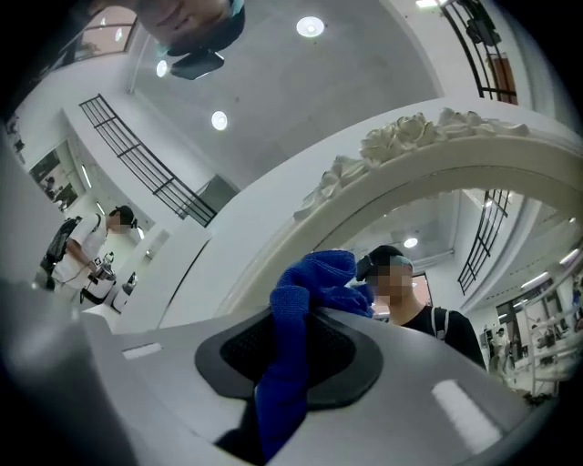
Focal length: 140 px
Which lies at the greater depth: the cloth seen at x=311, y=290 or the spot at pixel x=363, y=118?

The spot at pixel x=363, y=118

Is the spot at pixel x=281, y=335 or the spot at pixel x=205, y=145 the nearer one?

The spot at pixel x=281, y=335

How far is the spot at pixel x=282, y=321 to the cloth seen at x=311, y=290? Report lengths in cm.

3 centimeters

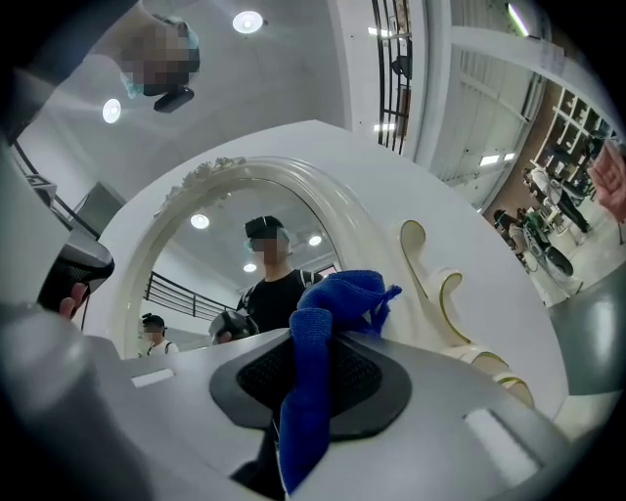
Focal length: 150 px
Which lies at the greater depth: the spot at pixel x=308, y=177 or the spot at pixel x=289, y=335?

The spot at pixel x=308, y=177

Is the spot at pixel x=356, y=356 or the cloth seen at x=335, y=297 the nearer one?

The spot at pixel x=356, y=356

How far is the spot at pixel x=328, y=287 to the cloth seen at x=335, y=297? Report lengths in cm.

1 centimeter

